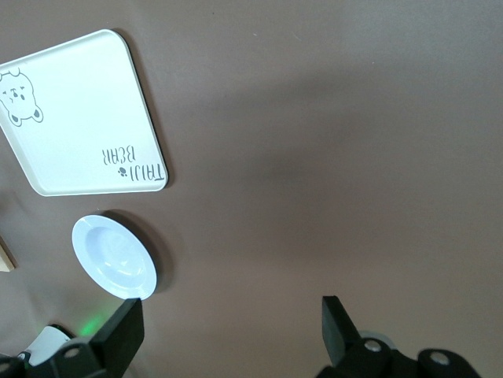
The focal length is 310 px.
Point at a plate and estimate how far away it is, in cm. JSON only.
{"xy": [111, 253], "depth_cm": 67.5}
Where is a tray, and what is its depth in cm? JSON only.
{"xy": [75, 122], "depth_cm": 56.1}
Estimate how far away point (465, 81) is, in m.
0.330
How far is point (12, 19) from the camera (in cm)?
51.9
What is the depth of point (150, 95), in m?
0.484
